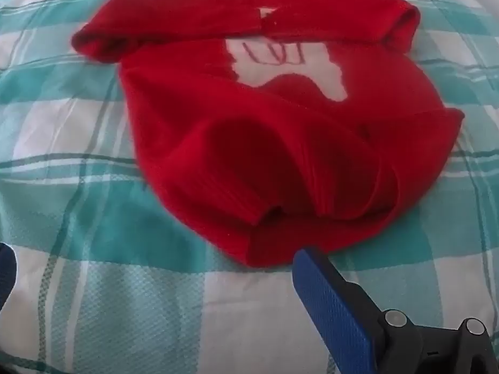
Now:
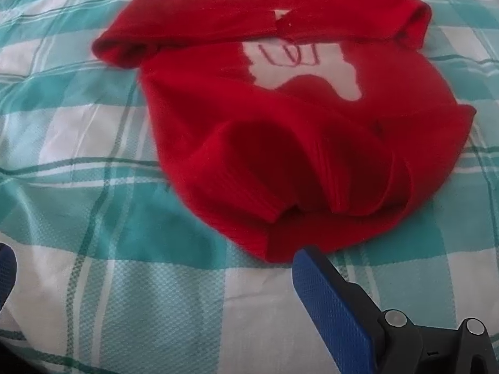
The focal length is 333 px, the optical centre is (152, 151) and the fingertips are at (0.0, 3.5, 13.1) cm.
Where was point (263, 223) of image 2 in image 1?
[244, 225]
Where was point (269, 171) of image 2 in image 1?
[251, 171]
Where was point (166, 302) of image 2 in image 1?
[142, 307]
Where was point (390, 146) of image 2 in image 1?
[377, 149]
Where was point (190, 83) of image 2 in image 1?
[171, 80]
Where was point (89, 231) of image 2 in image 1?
[63, 230]
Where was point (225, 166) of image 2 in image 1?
[205, 165]
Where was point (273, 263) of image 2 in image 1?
[255, 267]
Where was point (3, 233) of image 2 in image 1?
out of view
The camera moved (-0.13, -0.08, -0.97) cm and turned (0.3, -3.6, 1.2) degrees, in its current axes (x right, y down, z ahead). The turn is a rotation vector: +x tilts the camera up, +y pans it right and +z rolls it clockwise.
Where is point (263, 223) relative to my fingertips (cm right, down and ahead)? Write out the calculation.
Match in image 1: (244, 225)
Lens distortion: small
With the camera's turn undone = (244, 225) rotated by (-0.3, 3.6, -1.2) degrees = (269, 226)
Parallax in x = 269 - 263 = 6 px, too small to triangulate
Estimated depth: about 19.4 cm
Right of the camera: about 6.8 cm
Down from the camera: about 4.4 cm
Offset = (right, down, depth) - fingertips = (6.8, 4.4, 19.4) - (0.0, 3.5, 13.1) = (6.8, 0.9, 6.3) cm
Between the fingers? no
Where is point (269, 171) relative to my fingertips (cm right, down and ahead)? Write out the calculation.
Match in image 1: (251, 171)
Lens distortion: small
With the camera's turn undone = (251, 171) rotated by (-0.3, 3.6, -1.2) degrees = (275, 171)
Parallax in x = 275 - 269 = 6 px, too small to triangulate
Estimated depth: about 21.1 cm
Right of the camera: about 7.8 cm
Down from the camera: about 1.3 cm
Offset = (right, down, depth) - fingertips = (7.8, 1.3, 21.1) - (0.0, 3.5, 13.1) = (7.8, -2.2, 8.0) cm
Between the fingers? no
